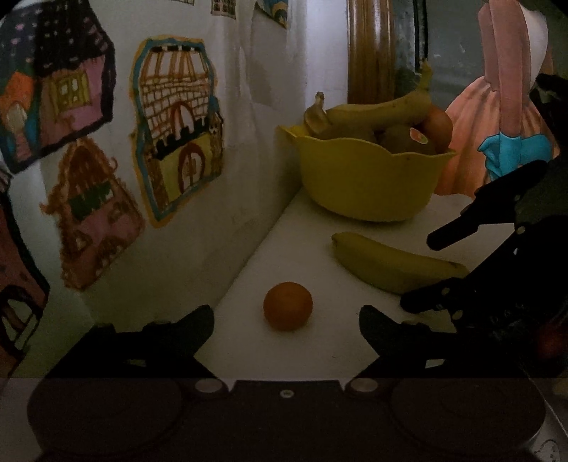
Where in the image can you see the yellow bowl? Format: JSON
Answer: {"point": [369, 177]}
Locate a small orange and estimate the distance from the camera (inches). Format: JSON
Answer: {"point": [287, 306], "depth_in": 6.4}
I want to know how far the spot at (393, 316) is from the camera. Report lengths in inches. Format: JSON
Answer: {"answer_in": 7.1}
checking depth order, the spot at (146, 388) or the spot at (190, 49) nearer the camera? Format: JSON
Answer: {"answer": "spot at (146, 388)"}
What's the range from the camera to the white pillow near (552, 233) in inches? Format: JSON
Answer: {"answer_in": null}
